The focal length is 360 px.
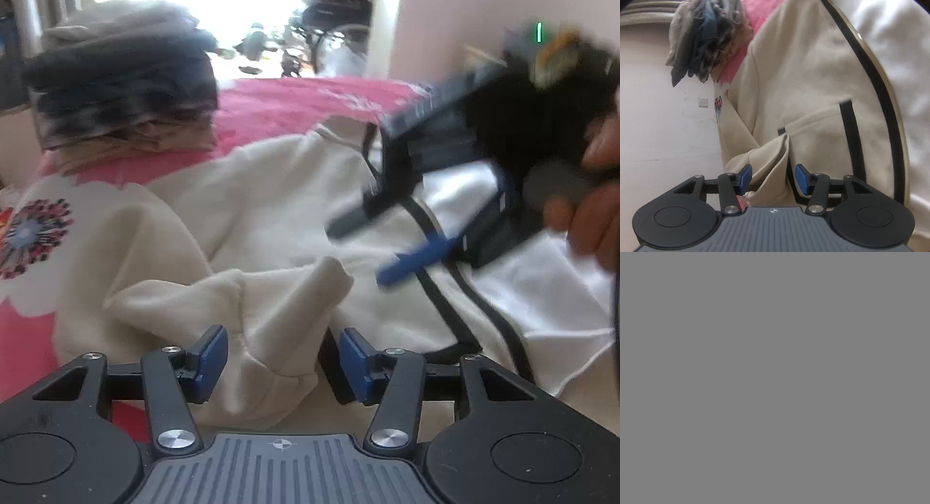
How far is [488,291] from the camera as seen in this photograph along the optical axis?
11.63 inches

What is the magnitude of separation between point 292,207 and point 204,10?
7.879 feet

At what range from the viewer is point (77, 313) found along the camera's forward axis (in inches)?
7.84

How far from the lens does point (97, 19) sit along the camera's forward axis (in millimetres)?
329

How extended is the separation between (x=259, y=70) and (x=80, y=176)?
6.674 feet

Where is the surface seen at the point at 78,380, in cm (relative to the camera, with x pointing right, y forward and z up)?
(-6.1, 7.7, -3.4)

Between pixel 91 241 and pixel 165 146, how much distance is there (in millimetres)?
235

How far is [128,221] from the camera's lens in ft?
0.78

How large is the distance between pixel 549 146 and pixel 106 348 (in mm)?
266

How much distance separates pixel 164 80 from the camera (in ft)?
1.19

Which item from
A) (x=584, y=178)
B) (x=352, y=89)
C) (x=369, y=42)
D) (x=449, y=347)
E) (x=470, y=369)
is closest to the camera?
(x=470, y=369)

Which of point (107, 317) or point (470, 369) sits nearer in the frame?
point (470, 369)

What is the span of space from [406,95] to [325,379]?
0.66m

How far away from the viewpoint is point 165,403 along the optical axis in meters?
0.07

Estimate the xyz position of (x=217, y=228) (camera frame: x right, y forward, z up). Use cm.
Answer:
(-7.9, 30.4, 2.1)

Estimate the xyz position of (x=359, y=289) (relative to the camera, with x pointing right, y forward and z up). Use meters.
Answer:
(0.037, 0.269, -0.028)

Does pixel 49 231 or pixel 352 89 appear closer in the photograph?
pixel 49 231

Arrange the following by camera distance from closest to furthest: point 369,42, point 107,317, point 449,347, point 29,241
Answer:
point 107,317 < point 449,347 < point 29,241 < point 369,42

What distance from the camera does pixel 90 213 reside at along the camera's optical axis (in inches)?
12.88

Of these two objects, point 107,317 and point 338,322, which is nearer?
point 107,317

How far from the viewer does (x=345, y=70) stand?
1.81 meters

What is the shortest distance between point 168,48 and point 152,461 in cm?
41.4

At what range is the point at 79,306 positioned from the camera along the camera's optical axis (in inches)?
7.97
